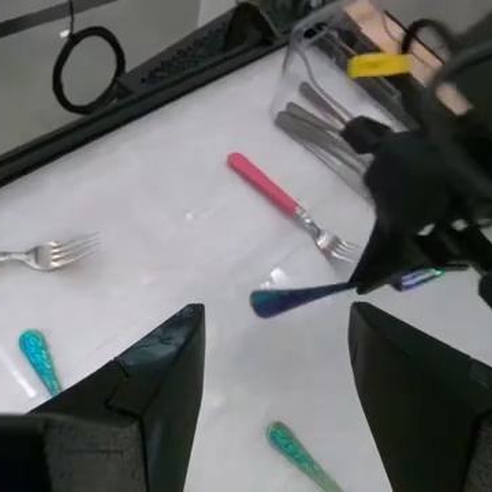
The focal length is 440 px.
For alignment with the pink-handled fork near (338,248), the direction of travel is right.
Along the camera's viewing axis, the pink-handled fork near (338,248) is 0.480 meters out.
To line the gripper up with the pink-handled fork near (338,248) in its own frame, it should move 0.105 meters right and 0.106 meters down.
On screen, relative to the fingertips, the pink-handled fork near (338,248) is higher.
